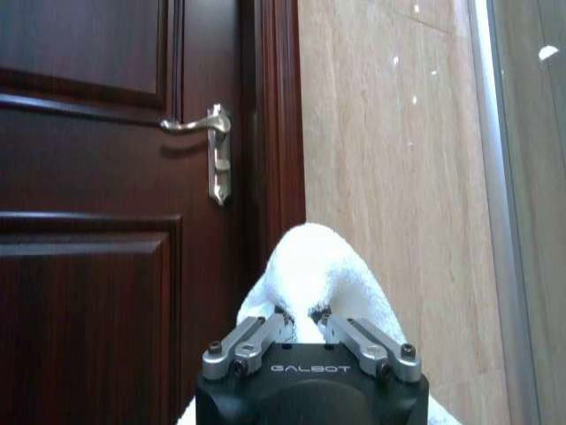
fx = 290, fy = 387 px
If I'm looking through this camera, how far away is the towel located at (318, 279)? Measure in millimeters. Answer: 206 millimeters.
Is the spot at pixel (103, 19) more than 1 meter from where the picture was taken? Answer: Nope.
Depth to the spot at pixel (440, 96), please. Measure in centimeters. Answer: 67.2 centimeters.
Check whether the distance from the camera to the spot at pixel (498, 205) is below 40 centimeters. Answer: Nope.
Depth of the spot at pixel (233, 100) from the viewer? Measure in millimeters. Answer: 589 millimeters.
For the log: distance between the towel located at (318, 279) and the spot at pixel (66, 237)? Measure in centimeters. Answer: 46.5 centimeters.
